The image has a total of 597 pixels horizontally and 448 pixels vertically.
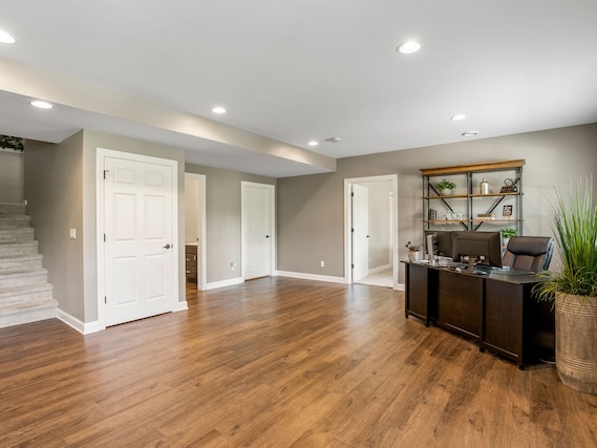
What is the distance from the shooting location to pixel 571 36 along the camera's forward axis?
231 centimetres

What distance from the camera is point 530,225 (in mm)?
4751

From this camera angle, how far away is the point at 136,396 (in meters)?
2.29

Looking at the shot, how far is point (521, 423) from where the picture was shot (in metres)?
2.04

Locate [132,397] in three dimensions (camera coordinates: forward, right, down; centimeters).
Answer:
(228, -118, 123)

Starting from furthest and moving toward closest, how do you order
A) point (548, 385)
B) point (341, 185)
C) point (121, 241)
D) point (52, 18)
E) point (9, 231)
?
point (341, 185) → point (9, 231) → point (121, 241) → point (548, 385) → point (52, 18)

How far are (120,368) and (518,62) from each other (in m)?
4.15

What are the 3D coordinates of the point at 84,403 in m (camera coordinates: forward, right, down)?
(2.19, -1.47, 1.23)

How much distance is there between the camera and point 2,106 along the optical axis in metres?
2.78

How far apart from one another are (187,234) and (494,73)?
230 inches

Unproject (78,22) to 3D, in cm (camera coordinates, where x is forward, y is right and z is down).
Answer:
(203, -140, -128)

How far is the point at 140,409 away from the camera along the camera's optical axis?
2125 millimetres

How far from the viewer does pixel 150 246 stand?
13.8 ft

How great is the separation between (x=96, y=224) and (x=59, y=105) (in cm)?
137

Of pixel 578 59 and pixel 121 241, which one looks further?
pixel 121 241

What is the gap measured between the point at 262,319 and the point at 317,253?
2.95 metres

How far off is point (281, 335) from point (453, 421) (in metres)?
1.89

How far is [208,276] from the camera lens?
19.6 ft

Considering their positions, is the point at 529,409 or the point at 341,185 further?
the point at 341,185

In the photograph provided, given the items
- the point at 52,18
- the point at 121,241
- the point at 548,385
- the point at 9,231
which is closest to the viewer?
the point at 52,18

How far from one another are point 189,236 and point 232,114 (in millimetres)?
3639

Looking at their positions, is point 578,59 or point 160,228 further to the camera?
point 160,228

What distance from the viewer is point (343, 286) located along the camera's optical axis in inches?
244
